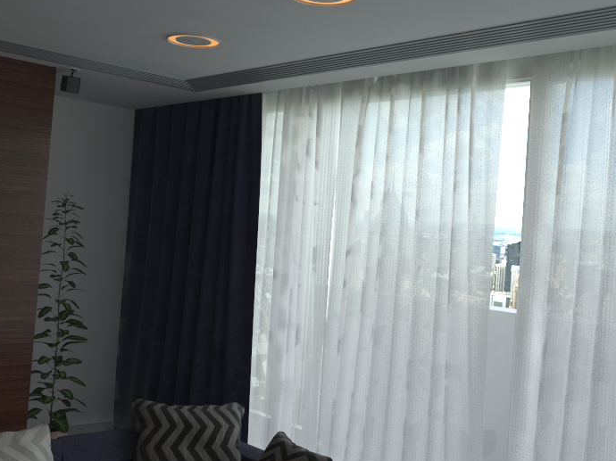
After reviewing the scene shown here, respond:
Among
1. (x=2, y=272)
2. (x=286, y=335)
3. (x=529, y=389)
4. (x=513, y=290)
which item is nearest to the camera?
(x=529, y=389)

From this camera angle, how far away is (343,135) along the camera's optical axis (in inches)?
182

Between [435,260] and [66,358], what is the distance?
124 inches

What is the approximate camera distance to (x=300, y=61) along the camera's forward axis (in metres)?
4.01

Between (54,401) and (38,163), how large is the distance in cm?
211

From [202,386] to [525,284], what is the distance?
2.56 metres

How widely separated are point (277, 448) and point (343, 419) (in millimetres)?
741

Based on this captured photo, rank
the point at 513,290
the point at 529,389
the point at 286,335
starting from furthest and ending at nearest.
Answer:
the point at 286,335, the point at 513,290, the point at 529,389

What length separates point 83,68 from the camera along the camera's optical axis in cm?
457

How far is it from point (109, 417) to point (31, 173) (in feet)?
7.90

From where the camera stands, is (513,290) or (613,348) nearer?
(613,348)

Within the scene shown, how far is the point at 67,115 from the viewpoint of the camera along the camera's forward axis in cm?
580

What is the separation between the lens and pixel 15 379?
456 centimetres

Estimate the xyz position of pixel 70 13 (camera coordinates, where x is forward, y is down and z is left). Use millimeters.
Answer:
(3389, -948, 1036)

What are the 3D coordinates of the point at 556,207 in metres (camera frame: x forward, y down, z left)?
(3.48, -0.10, -1.09)

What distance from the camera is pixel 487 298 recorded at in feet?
12.6

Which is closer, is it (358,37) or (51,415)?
(358,37)

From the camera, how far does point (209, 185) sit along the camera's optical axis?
5.45 m

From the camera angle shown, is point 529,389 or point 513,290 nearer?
point 529,389

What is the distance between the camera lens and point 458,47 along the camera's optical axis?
3.53 m

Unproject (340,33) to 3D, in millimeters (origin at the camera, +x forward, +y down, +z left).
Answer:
(3427, -864, -142)

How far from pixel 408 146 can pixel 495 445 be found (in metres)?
1.58

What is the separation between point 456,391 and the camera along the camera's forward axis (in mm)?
3949
